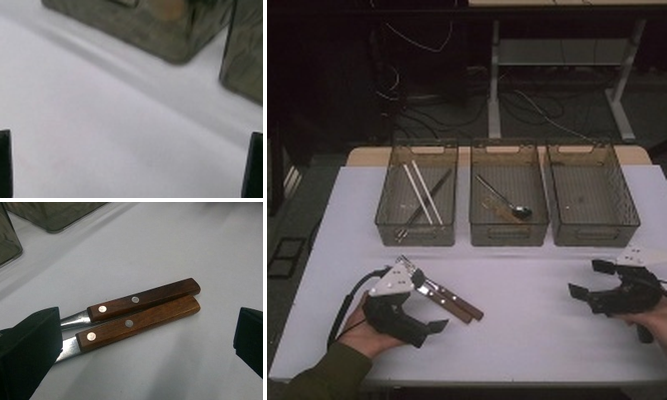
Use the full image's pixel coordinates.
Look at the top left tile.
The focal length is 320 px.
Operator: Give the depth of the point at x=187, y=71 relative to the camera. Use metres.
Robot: Approximately 0.21 metres
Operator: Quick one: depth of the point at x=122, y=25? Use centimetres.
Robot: Approximately 22 centimetres
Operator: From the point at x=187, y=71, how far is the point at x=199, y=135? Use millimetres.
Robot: Approximately 51 millimetres
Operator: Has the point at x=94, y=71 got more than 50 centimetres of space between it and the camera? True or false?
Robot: False
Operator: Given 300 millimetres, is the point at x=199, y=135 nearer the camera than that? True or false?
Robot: True
